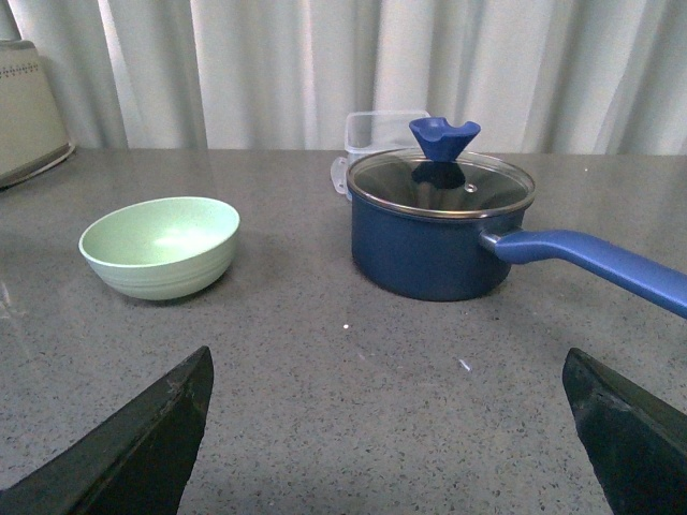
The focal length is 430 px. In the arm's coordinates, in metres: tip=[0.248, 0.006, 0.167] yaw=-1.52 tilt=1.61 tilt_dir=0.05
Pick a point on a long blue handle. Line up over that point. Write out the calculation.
Long blue handle: pixel (661, 284)
Spot straight below the gripper: below the image
Error right in the image ≈ 0.167 m
Error up in the image ≈ 0.126 m
Image right, in the arm's axes = (cos(yaw), sin(yaw)) = (cos(-1.52), sin(-1.52)) = (0.051, -0.999)
Image up, in the arm's axes = (-sin(yaw), cos(yaw)) = (0.999, 0.051)
Move = error right × image right + error up × image up = 0.167 × (0.051, -0.999) + 0.126 × (0.999, 0.051) = (0.134, -0.160) m
Goal = tip + move = (0.248, 0.006) + (0.134, -0.160) = (0.382, -0.154) m
Length of the move = √(0.134² + (-0.160)²) = 0.209 m
Lined up to begin with (within 0.02 m)? 0.209 ≥ 0.02, so no
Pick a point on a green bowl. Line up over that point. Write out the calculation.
Green bowl: pixel (161, 249)
Spot straight below the gripper: below the image
Error right in the image ≈ -0.199 m
Error up in the image ≈ 0.311 m
Image right, in the arm's axes = (cos(yaw), sin(yaw)) = (cos(-1.52), sin(-1.52)) = (0.051, -0.999)
Image up, in the arm's axes = (-sin(yaw), cos(yaw)) = (0.999, 0.051)
Move = error right × image right + error up × image up = -0.199 × (0.051, -0.999) + 0.311 × (0.999, 0.051) = (0.301, 0.215) m
Goal = tip + move = (0.248, 0.006) + (0.301, 0.215) = (0.549, 0.221) m
Length of the move = √(0.301² + 0.215²) = 0.370 m
Lined up to begin with (within 0.02 m)? 0.370 ≥ 0.02, so no
